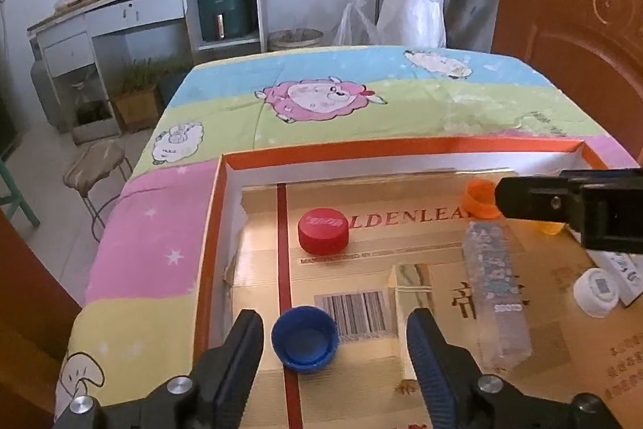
[request] The white cap at pixel x=596, y=291 would linger in the frame longest under a pan in which direction, left or right?
[reply] right
[request] After spinning the image a full circle, would the white cap at pixel x=596, y=291 lie right or left of centre?
[reply] right
[request] A vertical line sweeps across the photo from right to left. Which does it reach last, the orange-rimmed box lid or the red cap at pixel x=322, y=231?
[reply] the orange-rimmed box lid
[request] Would the orange-rimmed box lid survive a crop that discards the left half of the image?
[reply] no
[request] Drawing a vertical line through the blue cap at pixel x=305, y=337, how many of the gold pack and the blue cap at pixel x=305, y=337 lie strictly to its right in the picture: none or one?
[reply] one
